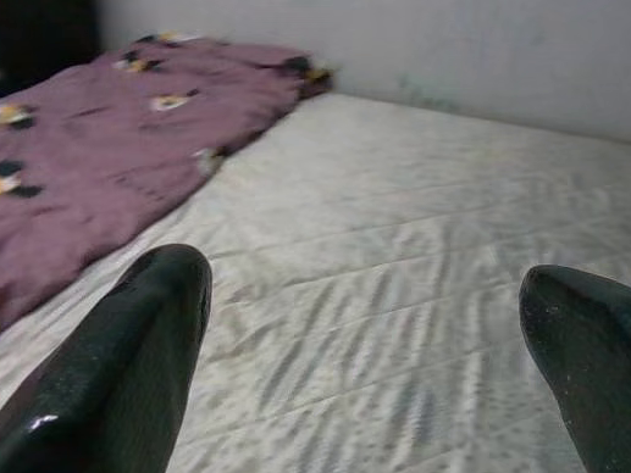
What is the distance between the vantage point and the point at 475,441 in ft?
1.594

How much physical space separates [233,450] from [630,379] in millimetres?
460

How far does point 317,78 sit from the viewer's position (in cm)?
134.1

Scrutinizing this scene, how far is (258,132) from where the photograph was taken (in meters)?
1.106

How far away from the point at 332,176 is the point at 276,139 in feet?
0.678

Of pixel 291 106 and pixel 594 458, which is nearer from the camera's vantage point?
pixel 594 458

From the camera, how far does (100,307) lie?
0.075 metres

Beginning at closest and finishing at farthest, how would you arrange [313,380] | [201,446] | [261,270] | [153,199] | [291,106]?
[201,446] → [313,380] → [261,270] → [153,199] → [291,106]

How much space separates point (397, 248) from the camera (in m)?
0.766

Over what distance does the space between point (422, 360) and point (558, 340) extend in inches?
20.06

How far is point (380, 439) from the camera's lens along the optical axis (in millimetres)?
485

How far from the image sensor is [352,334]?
605 mm

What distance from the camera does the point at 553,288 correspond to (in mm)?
91

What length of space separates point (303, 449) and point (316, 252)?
328 mm

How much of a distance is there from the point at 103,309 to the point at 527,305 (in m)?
0.080

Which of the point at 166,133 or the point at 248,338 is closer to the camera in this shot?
the point at 248,338

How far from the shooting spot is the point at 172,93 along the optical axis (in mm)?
1222

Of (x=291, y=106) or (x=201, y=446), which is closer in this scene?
(x=201, y=446)

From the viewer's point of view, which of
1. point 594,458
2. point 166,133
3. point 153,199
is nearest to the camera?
point 594,458

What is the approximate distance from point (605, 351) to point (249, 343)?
0.541 meters

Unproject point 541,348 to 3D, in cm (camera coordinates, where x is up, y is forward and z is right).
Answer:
(-2.2, 9.4, 4.4)

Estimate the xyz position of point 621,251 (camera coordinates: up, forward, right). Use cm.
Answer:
(-2.5, 78.9, 50.0)

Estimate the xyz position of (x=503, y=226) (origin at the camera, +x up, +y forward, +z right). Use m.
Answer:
(0.018, 0.838, 0.321)
